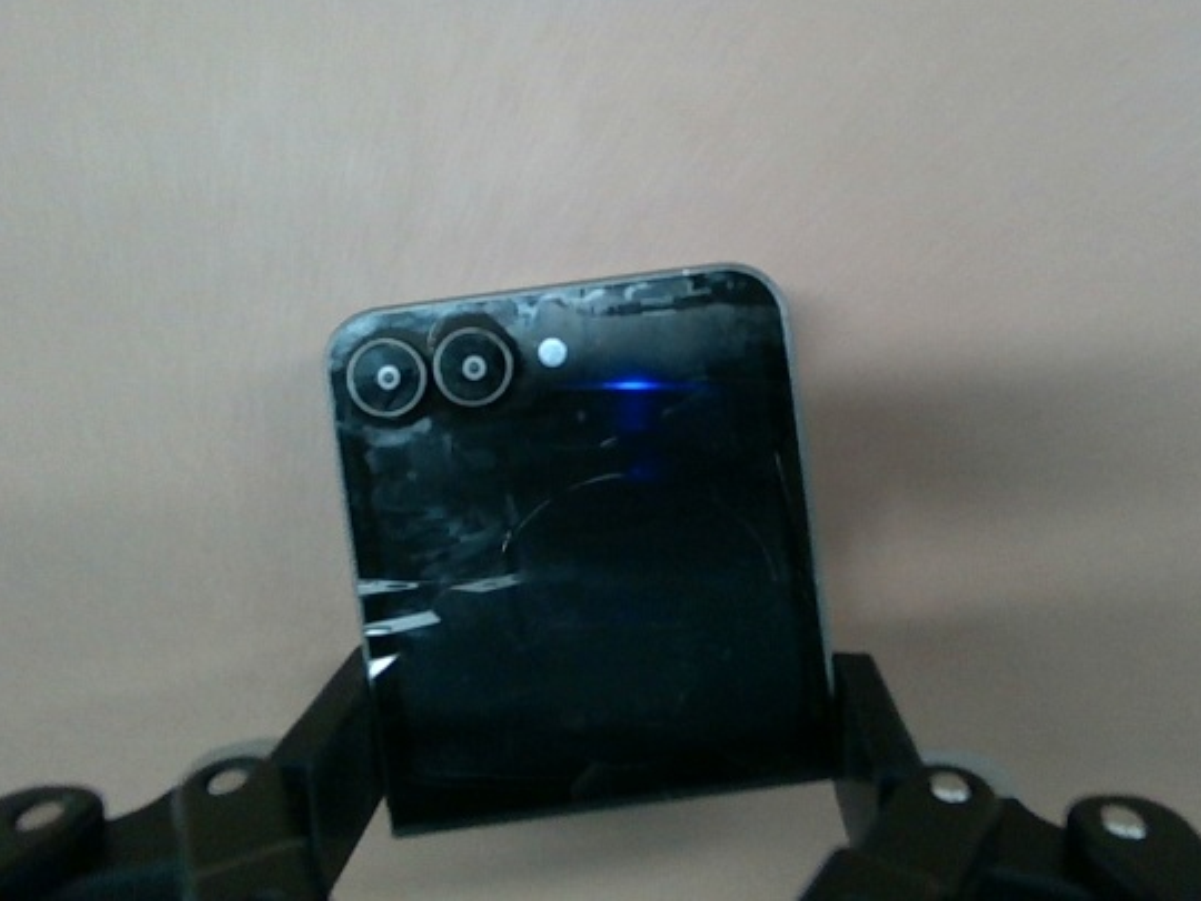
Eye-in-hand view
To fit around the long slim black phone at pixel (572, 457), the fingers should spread 68mm.
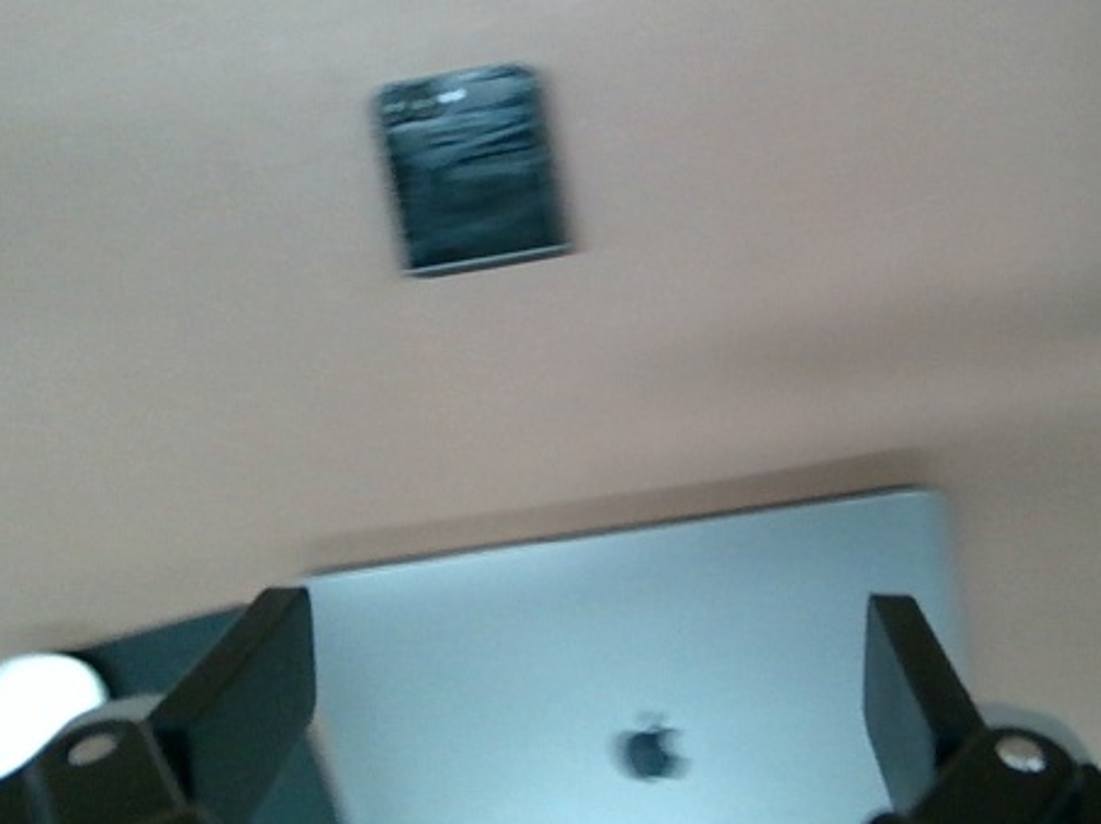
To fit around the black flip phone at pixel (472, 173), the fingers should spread 73mm.
